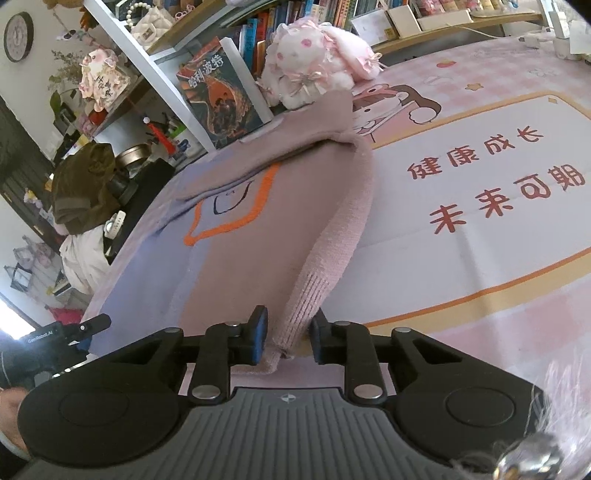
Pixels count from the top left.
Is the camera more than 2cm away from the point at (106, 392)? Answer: yep
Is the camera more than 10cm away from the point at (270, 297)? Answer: yep
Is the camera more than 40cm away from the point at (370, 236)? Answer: nope
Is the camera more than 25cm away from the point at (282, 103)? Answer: yep
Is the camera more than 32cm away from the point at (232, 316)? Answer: nope
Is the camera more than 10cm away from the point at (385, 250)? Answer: yep
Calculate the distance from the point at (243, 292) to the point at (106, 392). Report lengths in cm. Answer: 15.0cm
